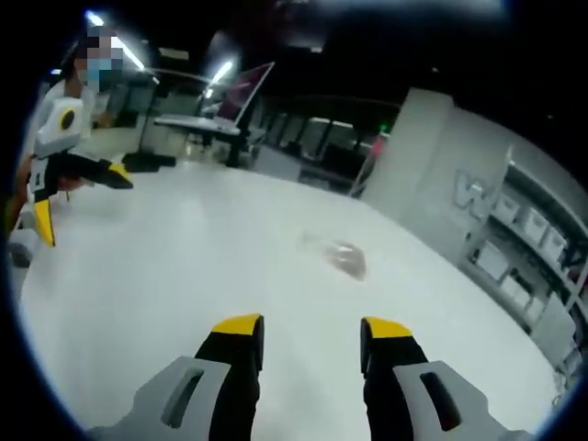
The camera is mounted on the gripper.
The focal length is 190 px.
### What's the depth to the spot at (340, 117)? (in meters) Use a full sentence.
Measured from the camera, the spot at (340, 117) is 3.34 m away.

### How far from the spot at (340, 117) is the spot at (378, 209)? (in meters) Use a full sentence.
Taking depth into account, the spot at (378, 209) and the spot at (340, 117) are 2.07 m apart.

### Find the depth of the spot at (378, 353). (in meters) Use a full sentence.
The distance between the lens and the spot at (378, 353) is 0.07 m.

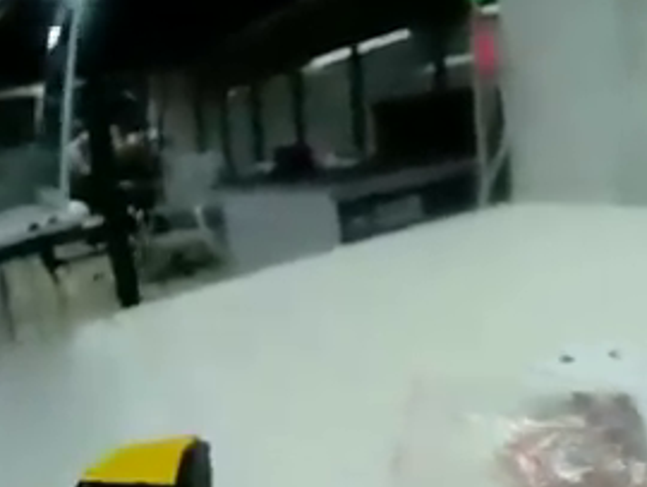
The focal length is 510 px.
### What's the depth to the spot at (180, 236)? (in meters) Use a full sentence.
Measured from the camera, the spot at (180, 236) is 3.40 m away.

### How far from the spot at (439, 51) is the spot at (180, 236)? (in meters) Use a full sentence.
Taking depth into account, the spot at (180, 236) and the spot at (439, 51) are 2.12 m apart.

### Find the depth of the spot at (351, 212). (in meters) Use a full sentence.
The distance between the lens and the spot at (351, 212) is 2.23 m.

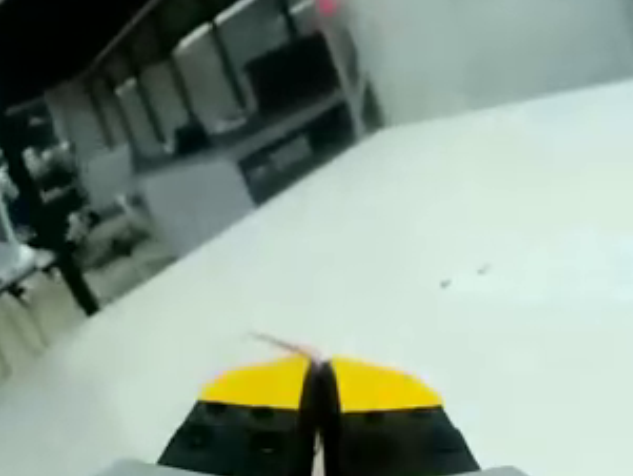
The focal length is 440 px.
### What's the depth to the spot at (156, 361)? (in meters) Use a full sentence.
Measured from the camera, the spot at (156, 361) is 0.44 m away.

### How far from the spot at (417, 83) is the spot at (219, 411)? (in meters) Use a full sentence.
Taking depth into account, the spot at (219, 411) and the spot at (417, 83) are 2.67 m apart.

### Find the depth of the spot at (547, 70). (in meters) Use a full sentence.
The distance between the lens and the spot at (547, 70) is 2.16 m.

